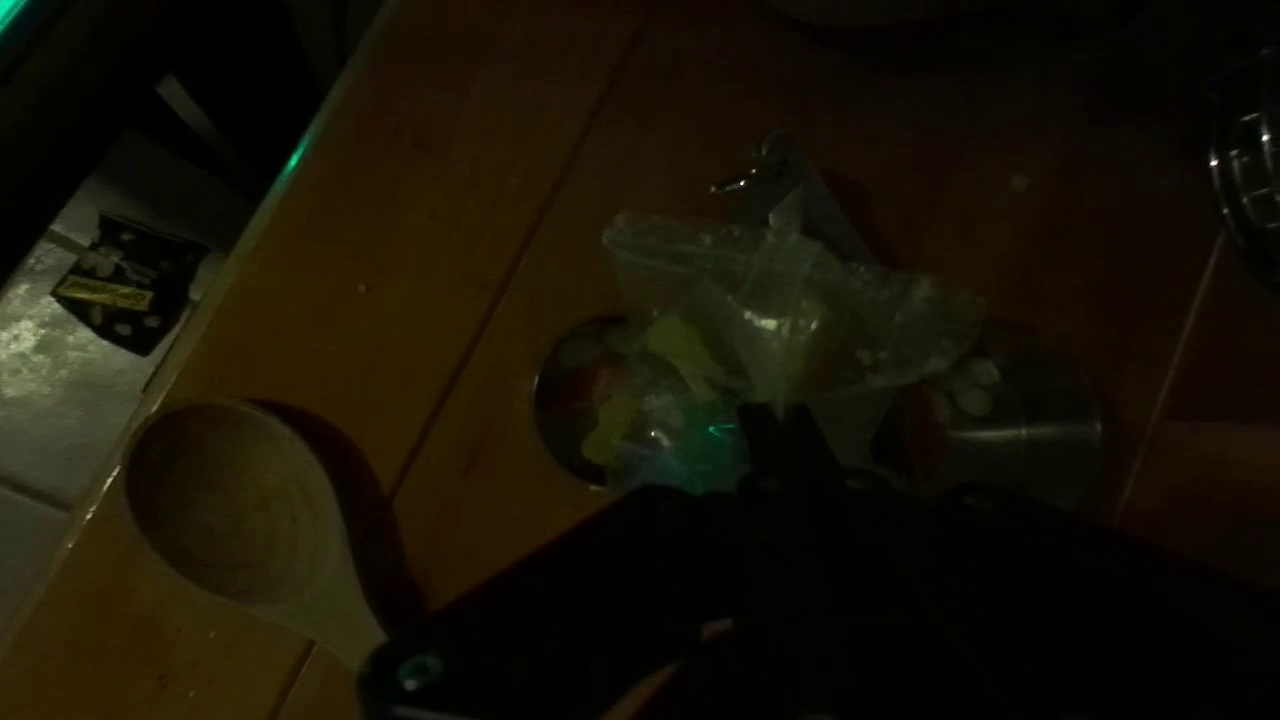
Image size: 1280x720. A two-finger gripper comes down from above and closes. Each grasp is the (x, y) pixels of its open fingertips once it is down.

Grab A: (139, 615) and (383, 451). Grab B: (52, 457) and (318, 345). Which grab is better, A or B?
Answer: A

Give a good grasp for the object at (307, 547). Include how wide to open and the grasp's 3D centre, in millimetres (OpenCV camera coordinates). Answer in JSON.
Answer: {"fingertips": [[144, 594], [370, 464]], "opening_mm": 79, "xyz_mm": [-128, 55, 246]}

